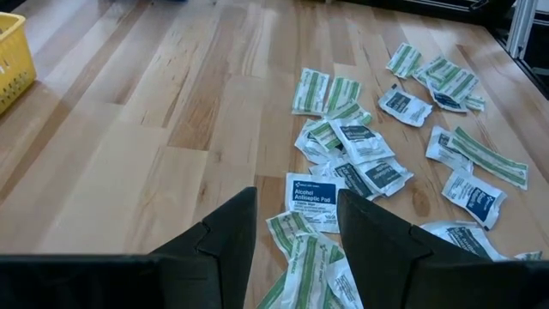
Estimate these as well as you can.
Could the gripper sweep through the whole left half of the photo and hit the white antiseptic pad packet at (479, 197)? no
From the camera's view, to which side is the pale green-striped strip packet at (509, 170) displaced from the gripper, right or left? right
